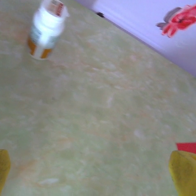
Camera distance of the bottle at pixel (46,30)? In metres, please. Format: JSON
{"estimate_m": 0.241}
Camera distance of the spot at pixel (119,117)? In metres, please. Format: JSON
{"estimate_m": 0.367}
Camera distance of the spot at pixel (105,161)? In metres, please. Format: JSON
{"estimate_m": 0.310}
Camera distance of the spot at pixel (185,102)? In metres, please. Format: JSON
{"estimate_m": 0.544}
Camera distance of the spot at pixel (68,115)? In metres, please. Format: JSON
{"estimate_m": 0.302}
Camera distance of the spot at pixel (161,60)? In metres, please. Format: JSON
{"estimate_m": 0.559}
